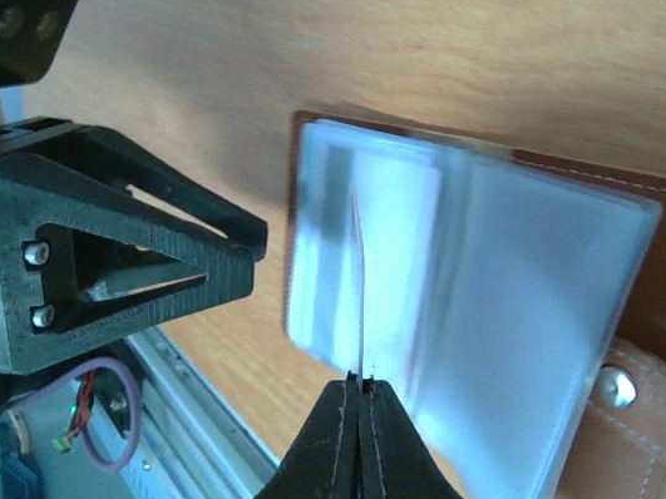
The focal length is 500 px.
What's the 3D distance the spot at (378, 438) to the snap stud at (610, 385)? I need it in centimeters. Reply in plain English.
About 7.1 centimetres apart.
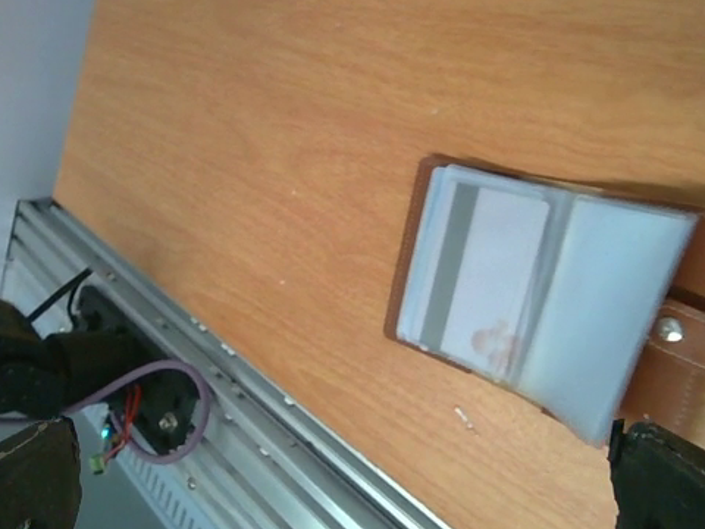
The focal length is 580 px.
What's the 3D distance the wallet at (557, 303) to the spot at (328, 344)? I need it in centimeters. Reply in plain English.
About 15.3 centimetres apart.
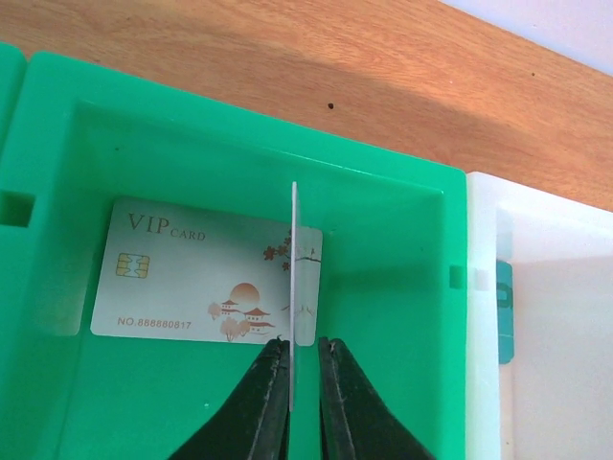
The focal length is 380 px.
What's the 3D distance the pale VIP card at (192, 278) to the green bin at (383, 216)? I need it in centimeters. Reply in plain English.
About 8.0 centimetres apart.
